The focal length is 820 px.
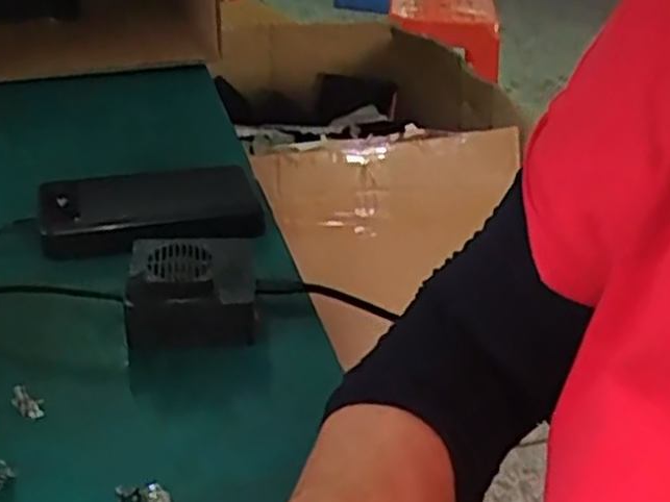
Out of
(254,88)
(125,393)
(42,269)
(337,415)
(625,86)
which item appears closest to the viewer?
(625,86)

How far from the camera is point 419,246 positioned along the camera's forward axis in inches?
41.33

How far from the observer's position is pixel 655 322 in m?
0.253

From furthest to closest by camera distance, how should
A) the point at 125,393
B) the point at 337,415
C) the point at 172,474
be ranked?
the point at 125,393
the point at 172,474
the point at 337,415

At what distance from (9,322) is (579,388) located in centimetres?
32.1

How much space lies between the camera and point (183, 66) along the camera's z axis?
0.829 m

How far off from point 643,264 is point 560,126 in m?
0.073

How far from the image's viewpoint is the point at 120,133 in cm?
82.2

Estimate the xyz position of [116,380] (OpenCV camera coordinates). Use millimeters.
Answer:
(-125, 74, 464)

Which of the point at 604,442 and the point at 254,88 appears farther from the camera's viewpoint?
the point at 254,88

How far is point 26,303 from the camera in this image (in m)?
0.476

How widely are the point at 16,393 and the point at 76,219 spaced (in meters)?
0.151

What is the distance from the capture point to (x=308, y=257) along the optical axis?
3.314 feet

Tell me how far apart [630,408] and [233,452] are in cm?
22.8

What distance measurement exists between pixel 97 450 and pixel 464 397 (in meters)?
0.190

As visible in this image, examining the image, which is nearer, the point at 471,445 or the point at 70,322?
the point at 471,445

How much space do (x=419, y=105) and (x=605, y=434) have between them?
124.8 cm

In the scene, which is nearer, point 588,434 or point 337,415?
point 588,434

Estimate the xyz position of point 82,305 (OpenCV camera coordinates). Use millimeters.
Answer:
(-149, 32, 482)

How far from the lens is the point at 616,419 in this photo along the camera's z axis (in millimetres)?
275

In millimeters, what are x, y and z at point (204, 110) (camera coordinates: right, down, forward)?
(-140, -151, 878)

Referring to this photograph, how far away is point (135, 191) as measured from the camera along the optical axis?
58.4 cm

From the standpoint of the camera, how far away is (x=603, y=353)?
29.3 cm
